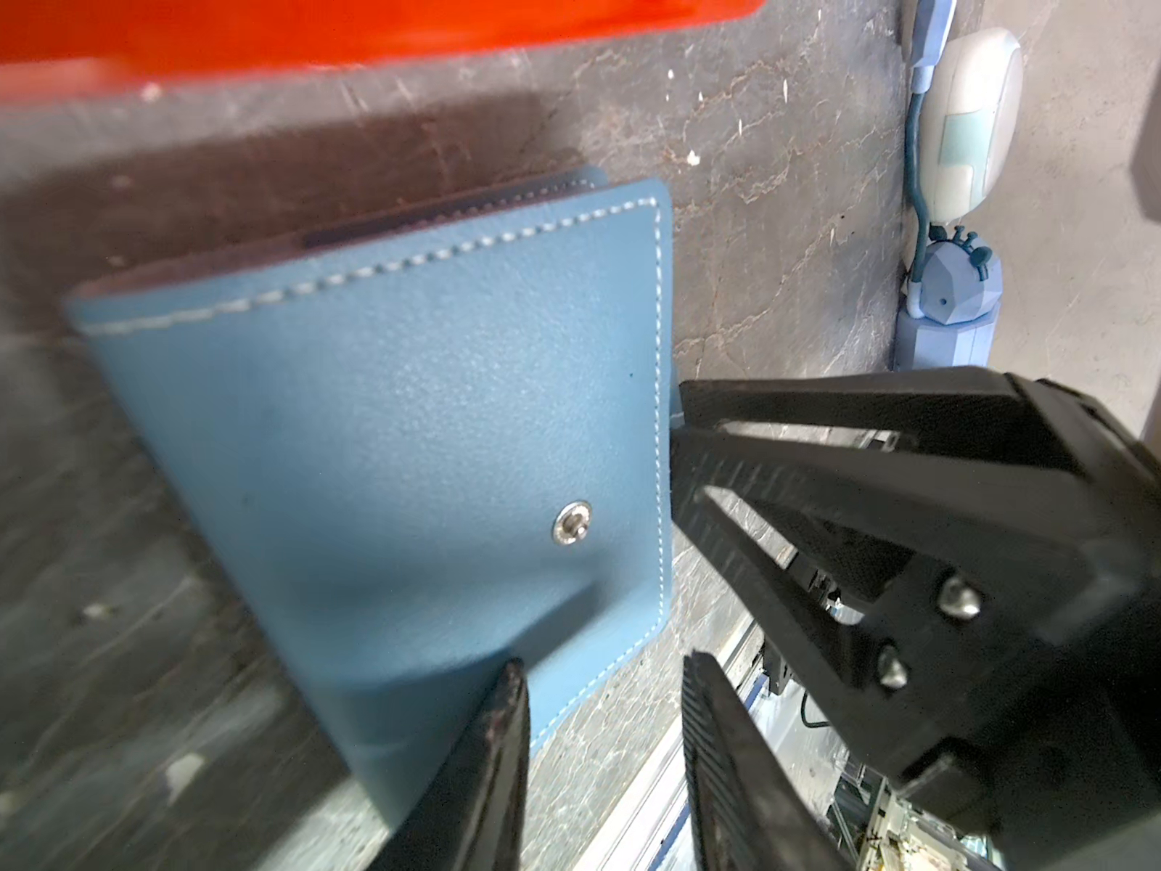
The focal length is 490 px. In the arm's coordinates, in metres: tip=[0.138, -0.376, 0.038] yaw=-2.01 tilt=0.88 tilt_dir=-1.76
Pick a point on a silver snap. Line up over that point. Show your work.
Silver snap: at (573, 521)
Going straight down, the gripper lands at: (559, 661)
Gap right in the image ≈ 0.001 m
Gap up in the image ≈ 0.031 m
Image right, in the arm's axes = (cos(yaw), sin(yaw)) = (cos(-2.01), sin(-2.01)) = (-0.425, -0.905)
Image up, in the arm's axes = (-sin(yaw), cos(yaw)) = (0.905, -0.425)
Move = gap right · image right + gap up · image up = 0.001 · (-0.425, -0.905) + 0.031 · (0.905, -0.425) = (0.028, -0.014) m
New position = tip + move = (0.138, -0.376) + (0.028, -0.014) = (0.166, -0.390) m
Length of the move = √(0.028² + (-0.014)²) = 0.031 m
Lined up already (within 0.02 m)? 0.031 ≥ 0.02, so no
